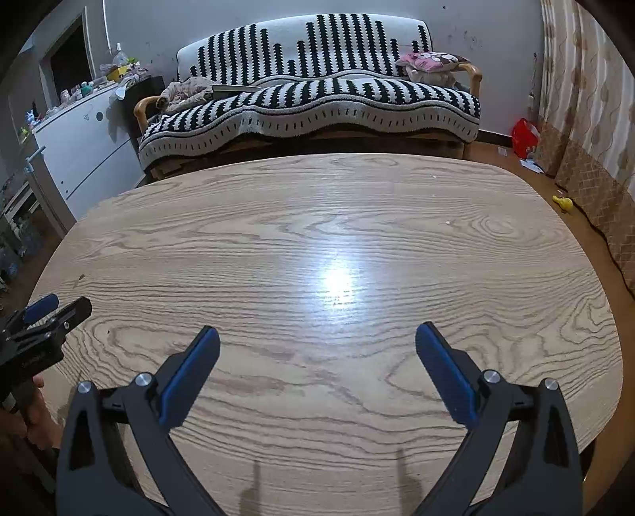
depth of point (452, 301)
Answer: 0.208 m
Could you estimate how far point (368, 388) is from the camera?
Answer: 0.167 m
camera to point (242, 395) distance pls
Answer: 0.169 m
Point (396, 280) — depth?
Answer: 0.232 m
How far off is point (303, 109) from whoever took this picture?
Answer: 0.809 m
